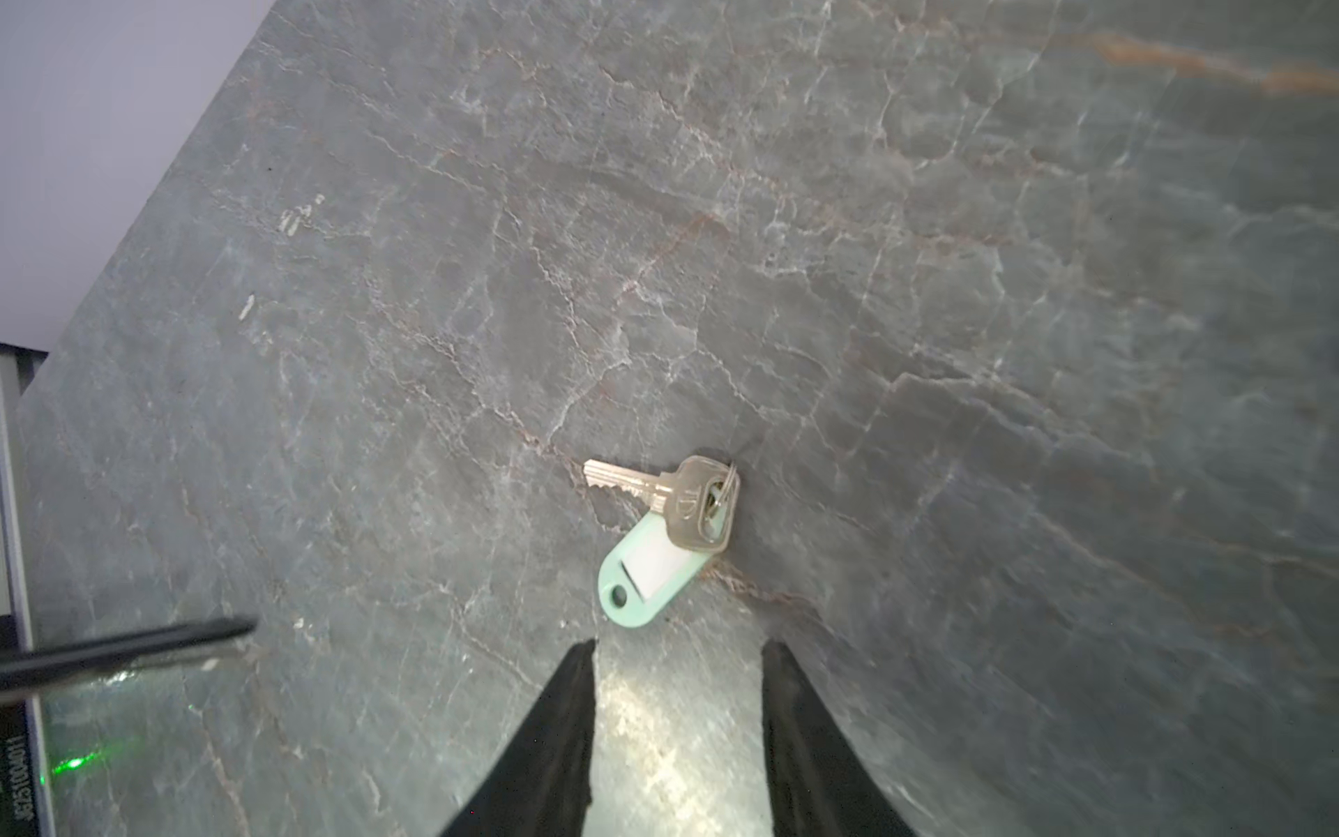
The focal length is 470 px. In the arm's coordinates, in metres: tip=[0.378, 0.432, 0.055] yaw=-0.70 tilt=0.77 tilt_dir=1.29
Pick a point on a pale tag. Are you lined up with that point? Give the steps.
Pale tag: pixel (648, 573)
Spot straight below the gripper: (725, 627)
Gap right in the image ≈ -0.023 m
Gap up in the image ≈ 0.013 m
Image right, in the arm's axes = (cos(yaw), sin(yaw)) = (cos(-0.70), sin(-0.70)) = (0.765, -0.644)
Image up, in the arm's axes = (-sin(yaw), cos(yaw)) = (0.644, 0.765)
Move = gap right × image right + gap up × image up = -0.023 × (0.765, -0.644) + 0.013 × (0.644, 0.765) = (-0.009, 0.025) m
Target = tip + move = (0.378, 0.432) + (-0.009, 0.025) = (0.369, 0.457) m
Length of the move = √((-0.009)² + 0.025²) = 0.027 m
Lined up (within 0.02 m)? 0.027 ≥ 0.02, so no
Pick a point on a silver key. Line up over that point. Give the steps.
Silver key: pixel (655, 489)
Spot straight below the gripper: (725, 627)
Gap right in the image ≈ -0.020 m
Gap up in the image ≈ 0.036 m
Image right, in the arm's axes = (cos(yaw), sin(yaw)) = (cos(-0.70), sin(-0.70)) = (0.765, -0.644)
Image up, in the arm's axes = (-sin(yaw), cos(yaw)) = (0.644, 0.765)
Move = gap right × image right + gap up × image up = -0.020 × (0.765, -0.644) + 0.036 × (0.644, 0.765) = (0.008, 0.040) m
Target = tip + move = (0.378, 0.432) + (0.008, 0.040) = (0.386, 0.472) m
Length of the move = √(0.008² + 0.040²) = 0.041 m
Lined up before moving (within 0.02 m)? 0.041 ≥ 0.02, so no
